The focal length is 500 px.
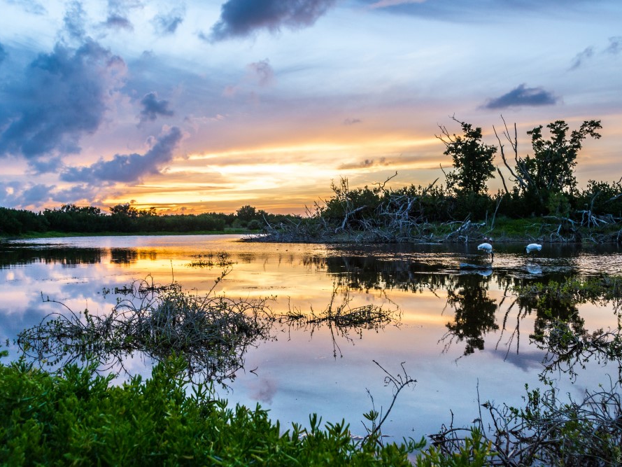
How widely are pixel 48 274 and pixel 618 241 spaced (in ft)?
120

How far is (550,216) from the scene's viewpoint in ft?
125

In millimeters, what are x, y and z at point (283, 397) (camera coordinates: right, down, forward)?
(-346, 2033, 6231)

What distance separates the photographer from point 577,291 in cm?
1387

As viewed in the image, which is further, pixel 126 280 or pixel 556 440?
pixel 126 280

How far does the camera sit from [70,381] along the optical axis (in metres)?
3.68

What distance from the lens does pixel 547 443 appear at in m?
4.36

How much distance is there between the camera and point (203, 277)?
19133mm

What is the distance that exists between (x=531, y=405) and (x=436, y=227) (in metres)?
39.3

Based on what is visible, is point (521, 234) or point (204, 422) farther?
point (521, 234)

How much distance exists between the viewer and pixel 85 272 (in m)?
22.1

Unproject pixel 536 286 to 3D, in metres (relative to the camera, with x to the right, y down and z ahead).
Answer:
(6.67, 1.55, 14.70)

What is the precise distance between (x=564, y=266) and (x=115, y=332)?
18.1 m

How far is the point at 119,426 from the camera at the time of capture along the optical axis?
2780 millimetres

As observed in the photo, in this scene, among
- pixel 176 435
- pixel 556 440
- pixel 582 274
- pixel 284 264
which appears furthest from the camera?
pixel 284 264

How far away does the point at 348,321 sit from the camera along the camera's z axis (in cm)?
1060

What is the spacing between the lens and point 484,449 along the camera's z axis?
2.82 m

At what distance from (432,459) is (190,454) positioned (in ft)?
4.37

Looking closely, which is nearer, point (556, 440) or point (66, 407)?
point (66, 407)

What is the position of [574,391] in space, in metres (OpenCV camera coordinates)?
(3.35, 2.00, 6.31)

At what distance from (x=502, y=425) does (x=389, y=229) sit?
36.9 meters

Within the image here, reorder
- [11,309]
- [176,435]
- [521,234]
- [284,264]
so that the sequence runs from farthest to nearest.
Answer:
[521,234] → [284,264] → [11,309] → [176,435]

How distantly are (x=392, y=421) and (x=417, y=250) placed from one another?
2728cm
